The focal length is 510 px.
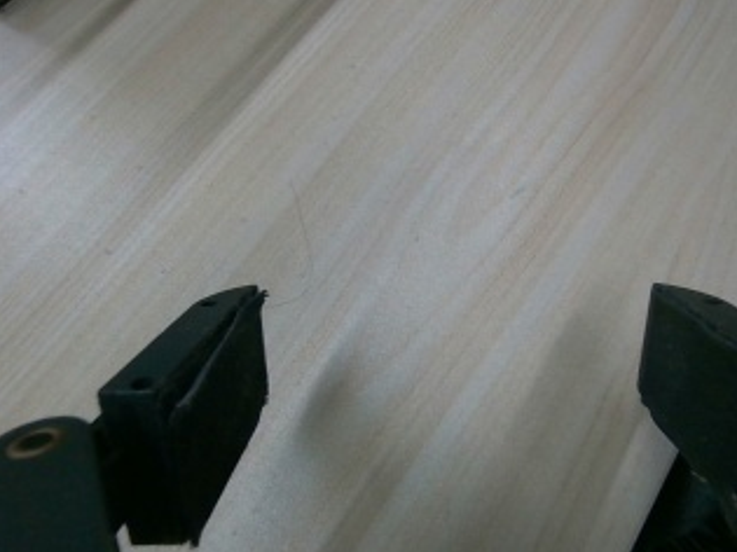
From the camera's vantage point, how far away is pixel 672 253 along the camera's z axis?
116 millimetres

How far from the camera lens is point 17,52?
0.625ft

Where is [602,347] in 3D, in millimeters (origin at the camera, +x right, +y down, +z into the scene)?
(54, 16, 112)

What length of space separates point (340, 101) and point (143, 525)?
12.1 cm

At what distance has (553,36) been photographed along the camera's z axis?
0.146m

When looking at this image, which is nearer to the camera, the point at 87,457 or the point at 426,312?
the point at 87,457

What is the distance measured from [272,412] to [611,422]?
77 mm

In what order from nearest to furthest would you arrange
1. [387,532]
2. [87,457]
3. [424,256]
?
[87,457], [387,532], [424,256]

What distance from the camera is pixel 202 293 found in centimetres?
13.9

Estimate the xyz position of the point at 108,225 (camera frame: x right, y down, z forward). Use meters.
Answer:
(-0.074, -0.015, 0.154)

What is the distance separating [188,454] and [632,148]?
0.407 ft

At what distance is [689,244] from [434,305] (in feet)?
0.209

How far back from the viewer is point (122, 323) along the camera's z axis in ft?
0.461

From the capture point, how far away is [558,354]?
0.373 feet

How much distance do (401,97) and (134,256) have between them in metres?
0.088

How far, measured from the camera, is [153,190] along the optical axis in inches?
6.11

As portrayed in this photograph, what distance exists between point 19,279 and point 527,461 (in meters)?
0.146

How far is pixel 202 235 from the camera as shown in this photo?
146 mm

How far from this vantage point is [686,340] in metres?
0.070

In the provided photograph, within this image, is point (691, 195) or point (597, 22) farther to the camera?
point (597, 22)

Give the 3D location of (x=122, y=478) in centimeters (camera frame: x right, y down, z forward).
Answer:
(-3.1, 2.6, 6.8)

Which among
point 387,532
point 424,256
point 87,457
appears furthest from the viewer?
point 424,256
